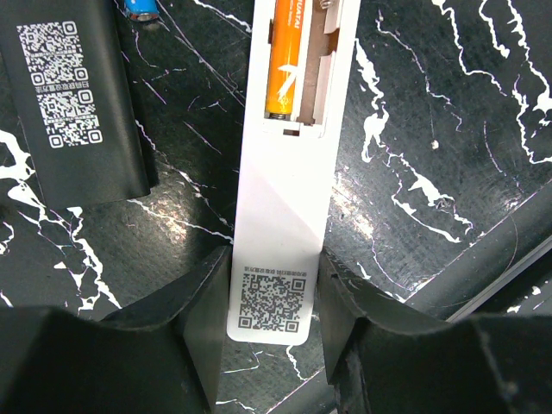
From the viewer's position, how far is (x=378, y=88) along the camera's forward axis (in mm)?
142

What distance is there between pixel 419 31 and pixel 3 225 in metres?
0.191

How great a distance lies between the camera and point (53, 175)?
0.123 metres

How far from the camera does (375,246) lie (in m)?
0.159

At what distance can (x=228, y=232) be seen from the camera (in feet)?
0.492

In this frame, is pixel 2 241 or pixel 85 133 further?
pixel 2 241

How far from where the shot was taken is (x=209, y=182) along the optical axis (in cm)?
14.4

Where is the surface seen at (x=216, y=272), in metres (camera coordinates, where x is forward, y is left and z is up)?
(0.105, 0.019, -0.019)

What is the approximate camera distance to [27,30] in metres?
0.111

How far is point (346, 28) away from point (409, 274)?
0.375 feet

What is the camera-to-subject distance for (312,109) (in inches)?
4.99

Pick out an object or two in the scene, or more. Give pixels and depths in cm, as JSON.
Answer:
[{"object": "white remote control", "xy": [285, 216], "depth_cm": 12.9}]

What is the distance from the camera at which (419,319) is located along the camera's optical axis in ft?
0.109

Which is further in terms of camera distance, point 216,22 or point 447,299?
point 447,299

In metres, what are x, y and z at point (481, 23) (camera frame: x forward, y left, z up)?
(0.140, -0.086, 0.078)

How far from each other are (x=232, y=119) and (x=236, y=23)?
0.119ft

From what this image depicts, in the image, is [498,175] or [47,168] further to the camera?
[498,175]

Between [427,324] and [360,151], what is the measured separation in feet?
0.402
